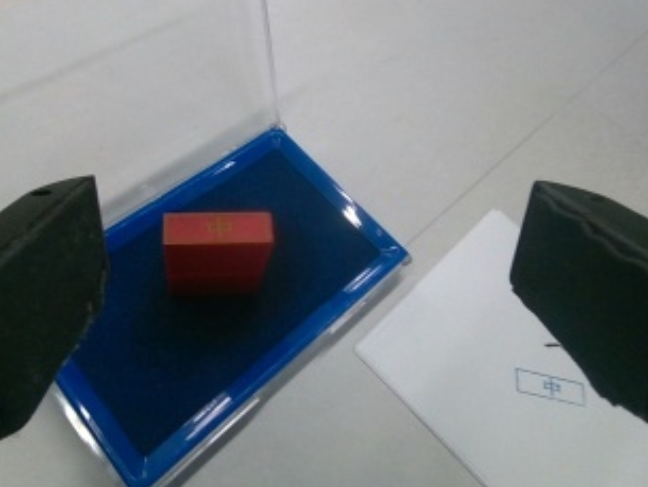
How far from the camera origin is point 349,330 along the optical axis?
0.190m

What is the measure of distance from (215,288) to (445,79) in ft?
0.636

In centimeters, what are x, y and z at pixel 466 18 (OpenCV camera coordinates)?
(9.2, -14.7, 31.0)

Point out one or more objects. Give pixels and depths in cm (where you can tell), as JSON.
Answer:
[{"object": "small red rectangular block", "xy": [217, 249], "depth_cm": 13.5}, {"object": "open clear-lidded plastic case", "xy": [366, 266]}, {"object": "white paper sheet", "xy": [485, 379], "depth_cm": 19.5}]

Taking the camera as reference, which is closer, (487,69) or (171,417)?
(171,417)

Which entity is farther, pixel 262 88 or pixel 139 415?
pixel 262 88

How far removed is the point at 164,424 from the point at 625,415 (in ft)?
0.609

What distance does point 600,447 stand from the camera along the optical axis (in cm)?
19.3

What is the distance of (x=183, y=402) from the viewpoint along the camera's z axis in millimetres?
148

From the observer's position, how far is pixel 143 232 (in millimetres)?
172

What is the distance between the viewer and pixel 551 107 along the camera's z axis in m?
0.287

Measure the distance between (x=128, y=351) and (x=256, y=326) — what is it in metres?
0.045

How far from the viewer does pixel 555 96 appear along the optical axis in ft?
0.960

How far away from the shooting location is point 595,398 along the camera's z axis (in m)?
0.203

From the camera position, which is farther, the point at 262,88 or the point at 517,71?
the point at 517,71

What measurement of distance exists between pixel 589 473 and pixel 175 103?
239mm

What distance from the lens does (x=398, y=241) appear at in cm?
21.6

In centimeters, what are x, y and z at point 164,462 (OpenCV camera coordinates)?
(-5.0, 6.8, 13.9)
